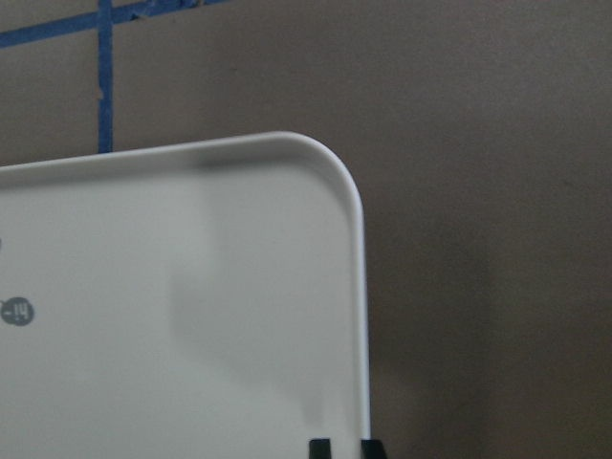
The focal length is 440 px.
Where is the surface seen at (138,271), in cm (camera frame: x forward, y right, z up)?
(23.3, -8.9, -2.3)

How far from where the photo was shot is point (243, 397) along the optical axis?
0.212 meters

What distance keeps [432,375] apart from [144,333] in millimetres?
144

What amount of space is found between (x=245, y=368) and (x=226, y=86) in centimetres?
14.4

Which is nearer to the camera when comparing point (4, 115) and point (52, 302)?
point (52, 302)

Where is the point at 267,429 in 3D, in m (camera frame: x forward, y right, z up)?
(0.207, -0.019, -0.095)

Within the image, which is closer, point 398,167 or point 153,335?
point 398,167

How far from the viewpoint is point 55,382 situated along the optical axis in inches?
9.50

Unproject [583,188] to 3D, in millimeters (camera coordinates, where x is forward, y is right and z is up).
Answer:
(183, 115, 16)

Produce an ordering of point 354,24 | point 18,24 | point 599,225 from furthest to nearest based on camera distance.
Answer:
point 18,24 → point 354,24 → point 599,225

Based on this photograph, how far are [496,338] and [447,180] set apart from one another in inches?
2.84

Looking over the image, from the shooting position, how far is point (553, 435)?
182 millimetres

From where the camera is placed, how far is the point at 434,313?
197 mm

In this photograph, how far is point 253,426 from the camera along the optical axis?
0.209m

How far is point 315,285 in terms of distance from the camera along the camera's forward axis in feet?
0.674

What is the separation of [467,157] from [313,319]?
0.101 m

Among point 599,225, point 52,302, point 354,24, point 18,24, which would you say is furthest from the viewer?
point 18,24

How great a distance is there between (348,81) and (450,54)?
0.048 meters

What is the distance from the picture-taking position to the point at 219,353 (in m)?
0.217

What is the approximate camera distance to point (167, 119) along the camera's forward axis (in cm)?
24.1

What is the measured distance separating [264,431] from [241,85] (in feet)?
0.563

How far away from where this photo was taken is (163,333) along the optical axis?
0.226m

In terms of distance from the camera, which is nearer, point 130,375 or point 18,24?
point 130,375
